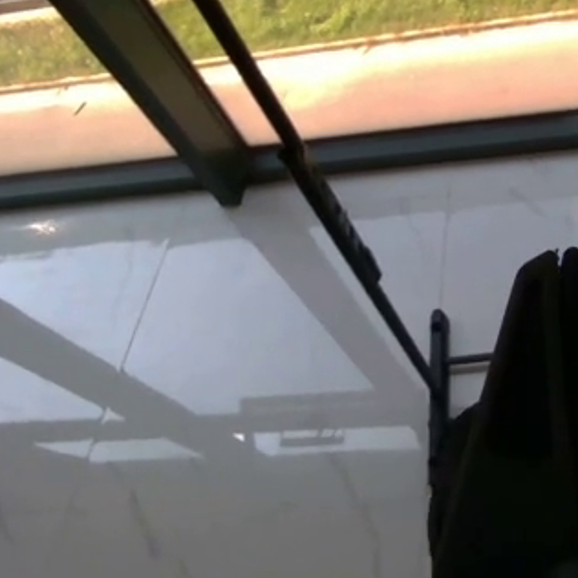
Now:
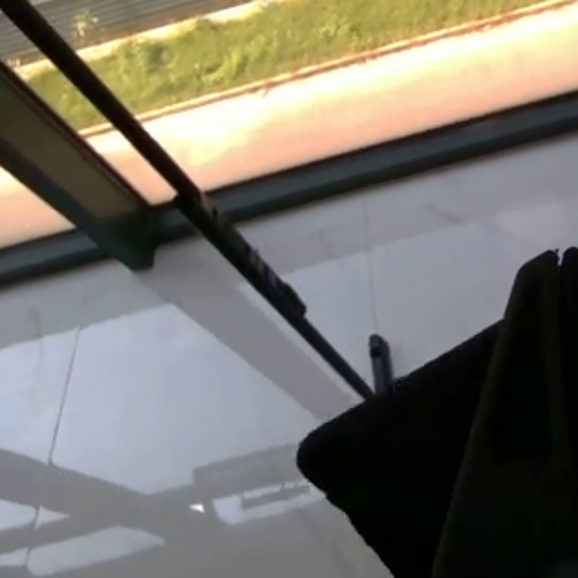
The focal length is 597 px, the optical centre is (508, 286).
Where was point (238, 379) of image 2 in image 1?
[301, 327]
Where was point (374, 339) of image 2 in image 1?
[436, 313]
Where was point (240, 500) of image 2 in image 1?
[279, 438]
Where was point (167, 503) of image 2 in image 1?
[213, 427]
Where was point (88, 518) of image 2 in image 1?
[145, 431]
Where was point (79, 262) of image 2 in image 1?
[176, 189]
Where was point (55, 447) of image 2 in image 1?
[128, 356]
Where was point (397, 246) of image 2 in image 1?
[475, 225]
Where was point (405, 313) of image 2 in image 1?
[470, 294]
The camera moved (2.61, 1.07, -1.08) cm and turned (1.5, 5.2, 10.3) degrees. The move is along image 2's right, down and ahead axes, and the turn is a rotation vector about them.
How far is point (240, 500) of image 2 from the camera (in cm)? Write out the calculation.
In image 1: (279, 438)
Lens distortion: small
Without the rotation = (279, 438) rotated by (-1.5, -5.2, -10.3) degrees = (247, 506)
Parallax in x = 247 - 240 = 7 px, too small to triangulate
Estimated depth ≈ 88.3 cm
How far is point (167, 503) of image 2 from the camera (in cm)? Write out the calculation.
In image 1: (213, 427)
Lens distortion: small
Without the rotation = (213, 427) rotated by (-1.5, -5.2, -10.3) degrees = (174, 510)
Parallax in x = 174 - 167 = 7 px, too small to triangulate
Estimated depth ≈ 88.9 cm
